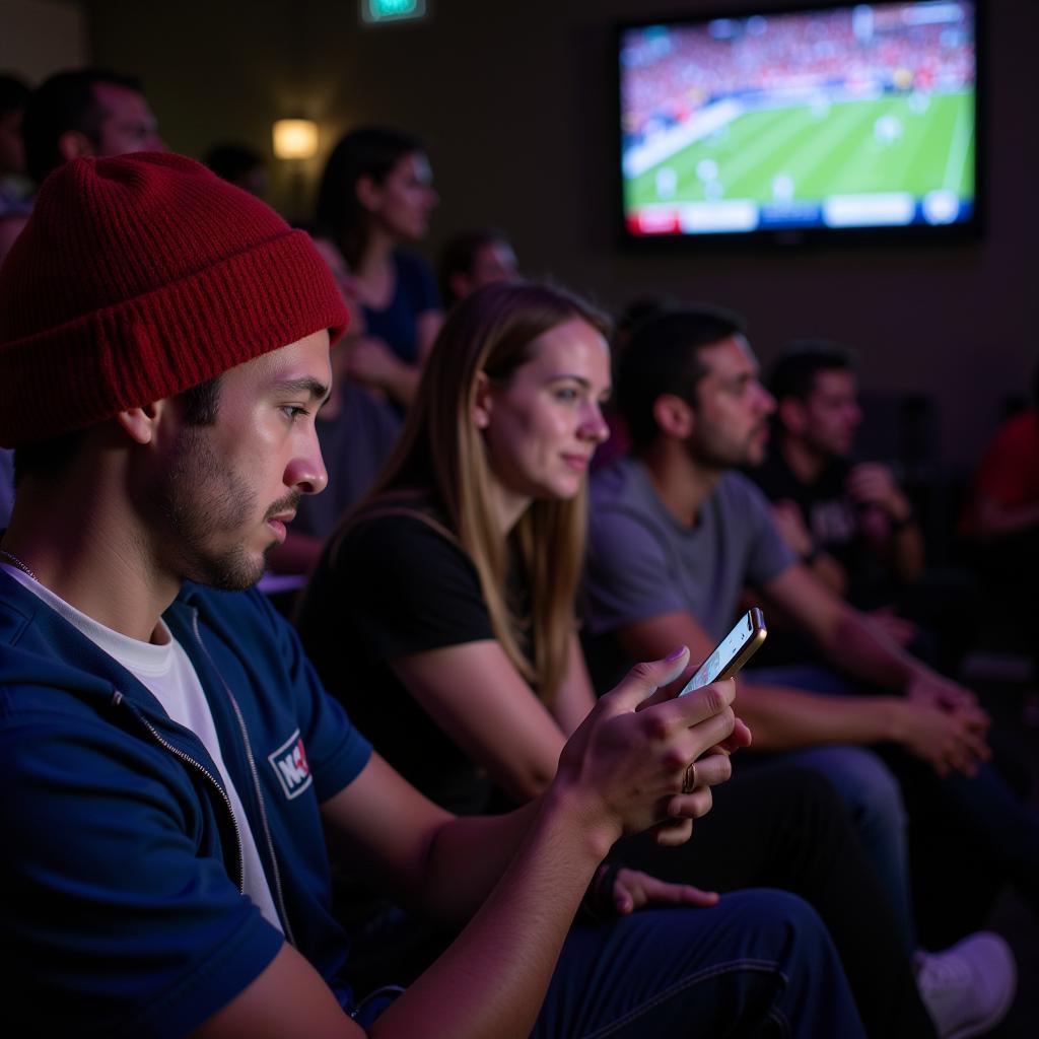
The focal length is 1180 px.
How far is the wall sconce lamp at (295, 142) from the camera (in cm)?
630.1
